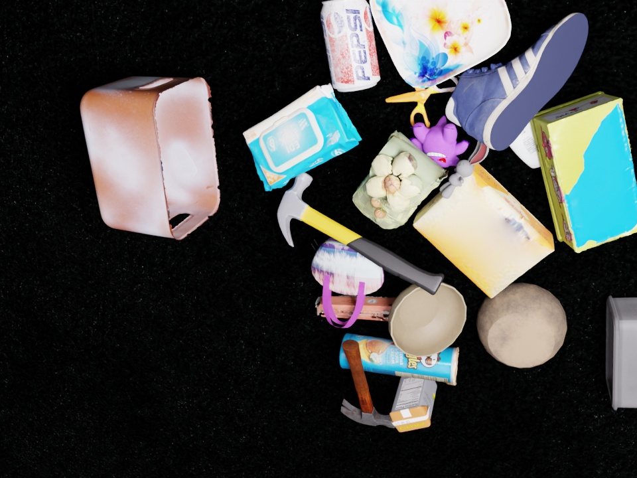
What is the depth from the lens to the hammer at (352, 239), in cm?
106.9
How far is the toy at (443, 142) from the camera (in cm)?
100.5
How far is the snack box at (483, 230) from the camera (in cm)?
103.9
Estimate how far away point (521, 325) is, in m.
1.074
